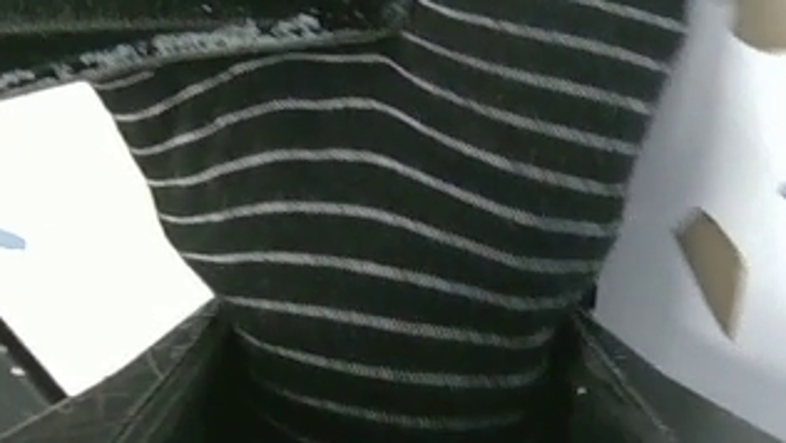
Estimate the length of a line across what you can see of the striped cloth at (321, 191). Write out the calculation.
Real size ≈ 6.0 cm
Endpoints: (131, 143), (601, 262)
Size in the image = √((601 - 131)² + (262 - 143)²) = 485 px
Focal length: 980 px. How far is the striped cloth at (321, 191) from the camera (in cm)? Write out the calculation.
Distance = focal length × real size / size in the image = 980 × 6.0 / 485 = 12.1 cm
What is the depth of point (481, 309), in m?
0.114
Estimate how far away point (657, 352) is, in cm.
14.5
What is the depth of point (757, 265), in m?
0.132
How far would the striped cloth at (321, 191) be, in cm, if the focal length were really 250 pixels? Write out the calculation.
Distance = focal length × real size / size in the image = 250 × 6.0 / 485 = 3.1 cm
